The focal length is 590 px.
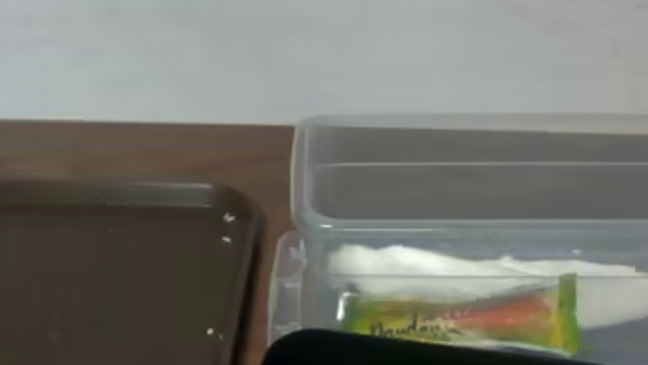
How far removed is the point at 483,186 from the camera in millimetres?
399

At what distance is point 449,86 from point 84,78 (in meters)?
0.371

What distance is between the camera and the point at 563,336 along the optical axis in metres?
0.317

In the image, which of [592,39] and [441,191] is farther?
[592,39]

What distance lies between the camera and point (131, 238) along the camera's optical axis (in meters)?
0.428

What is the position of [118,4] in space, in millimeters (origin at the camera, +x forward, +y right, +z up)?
(568, -197, 171)

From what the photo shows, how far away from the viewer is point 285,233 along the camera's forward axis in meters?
0.432

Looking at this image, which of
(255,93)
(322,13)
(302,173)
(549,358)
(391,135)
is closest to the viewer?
(549,358)

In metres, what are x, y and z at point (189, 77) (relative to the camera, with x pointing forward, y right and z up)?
(0.598, -0.136, 0.106)

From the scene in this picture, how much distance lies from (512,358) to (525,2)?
0.384 meters

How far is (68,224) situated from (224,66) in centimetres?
23.0

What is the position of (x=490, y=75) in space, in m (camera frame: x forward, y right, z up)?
(0.586, 0.164, 0.105)

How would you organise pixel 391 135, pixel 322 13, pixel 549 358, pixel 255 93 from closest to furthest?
pixel 549 358
pixel 391 135
pixel 322 13
pixel 255 93

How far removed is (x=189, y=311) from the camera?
14.19 inches

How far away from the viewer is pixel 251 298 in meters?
0.376

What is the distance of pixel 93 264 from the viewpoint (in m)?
0.400

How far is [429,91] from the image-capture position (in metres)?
0.595

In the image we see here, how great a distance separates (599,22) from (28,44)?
55.6 centimetres

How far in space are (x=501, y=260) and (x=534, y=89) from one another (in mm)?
347

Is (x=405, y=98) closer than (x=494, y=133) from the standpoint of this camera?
No

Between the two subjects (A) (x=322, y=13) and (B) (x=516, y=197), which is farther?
(A) (x=322, y=13)

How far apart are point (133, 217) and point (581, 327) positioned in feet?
1.058

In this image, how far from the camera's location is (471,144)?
0.386 metres
